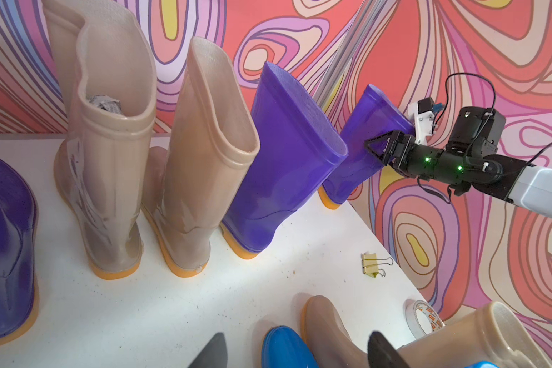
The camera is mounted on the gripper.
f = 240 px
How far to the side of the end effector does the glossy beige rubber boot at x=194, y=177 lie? Left by 10.1 cm.
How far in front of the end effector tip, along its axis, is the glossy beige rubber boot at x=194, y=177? About 16.2 cm.
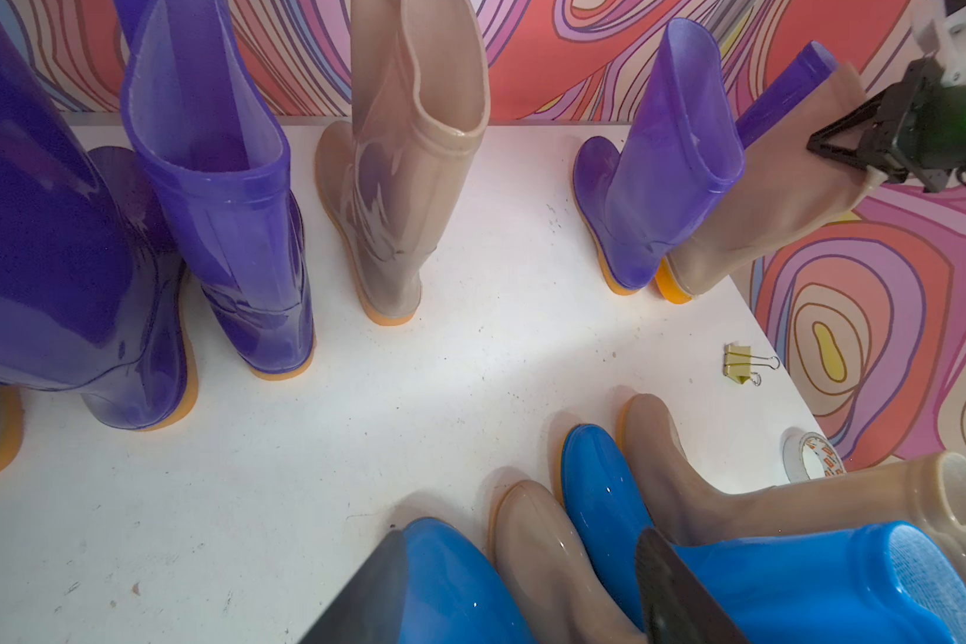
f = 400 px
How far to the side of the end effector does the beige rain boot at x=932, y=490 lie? Right by 23.5 cm.
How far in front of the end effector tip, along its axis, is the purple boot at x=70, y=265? About 10.9 cm.
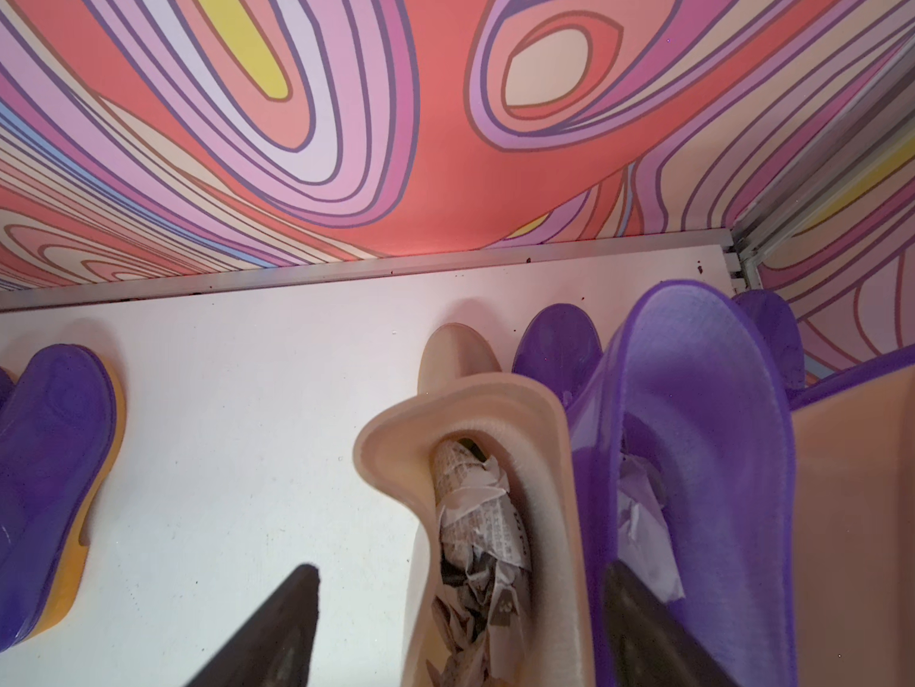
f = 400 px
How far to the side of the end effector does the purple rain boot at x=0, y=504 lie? Left by 36.0 cm.
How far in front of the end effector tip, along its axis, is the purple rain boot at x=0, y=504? About 16.4 cm.
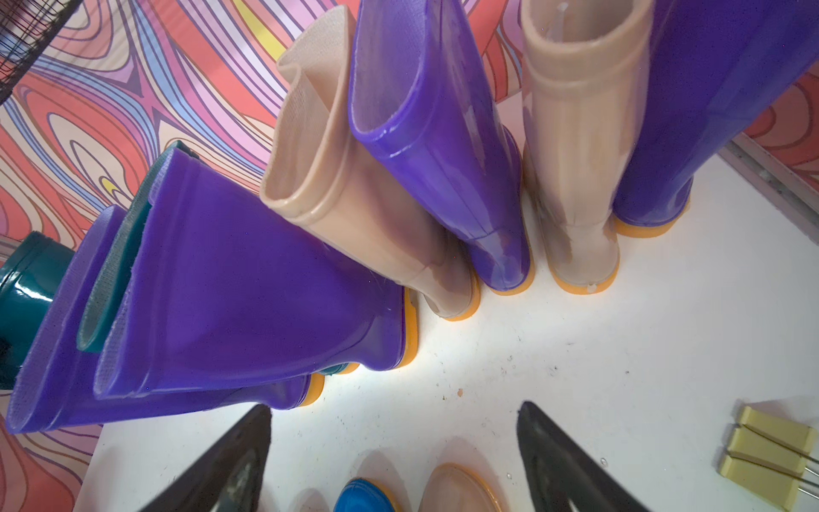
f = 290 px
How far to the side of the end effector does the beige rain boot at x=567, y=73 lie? Right by 5.5 cm.
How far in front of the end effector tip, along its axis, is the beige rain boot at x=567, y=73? About 4.6 cm.
